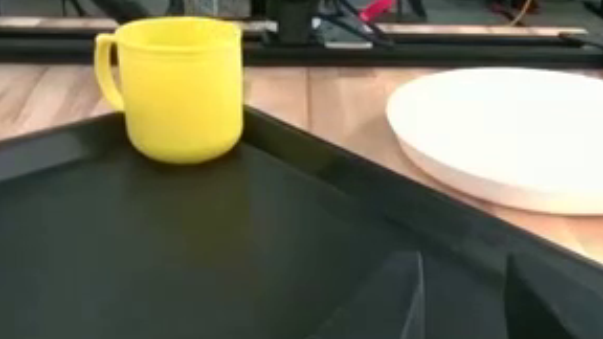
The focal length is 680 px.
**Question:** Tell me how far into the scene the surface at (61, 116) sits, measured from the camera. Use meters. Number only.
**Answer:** 0.616

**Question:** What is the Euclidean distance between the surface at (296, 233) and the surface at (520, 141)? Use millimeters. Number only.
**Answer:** 228

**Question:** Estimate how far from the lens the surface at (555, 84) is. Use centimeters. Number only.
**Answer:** 64.0

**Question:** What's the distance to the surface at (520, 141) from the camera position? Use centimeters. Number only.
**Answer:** 55.2

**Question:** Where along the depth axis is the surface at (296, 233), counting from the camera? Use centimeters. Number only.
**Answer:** 43.6

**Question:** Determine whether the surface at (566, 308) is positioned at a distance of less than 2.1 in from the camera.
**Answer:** No.

